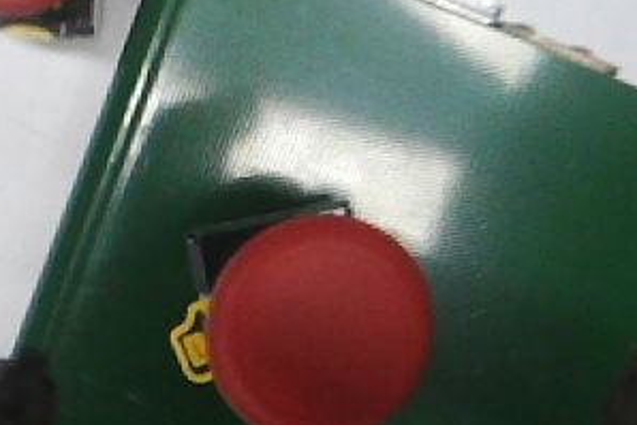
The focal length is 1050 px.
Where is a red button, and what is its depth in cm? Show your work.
Location: (321, 308)
Opposite edges: (208, 329), (430, 329)
Span in pixels = 430 - 208 = 222 px
Physical span ≈ 4.0 cm
Distance from the camera = focal length × physical span / span in pixels = 1050 × 4.0 / 222 = 18.9 cm
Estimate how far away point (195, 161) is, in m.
0.239
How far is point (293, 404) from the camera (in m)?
0.182
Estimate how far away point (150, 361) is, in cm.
24.1
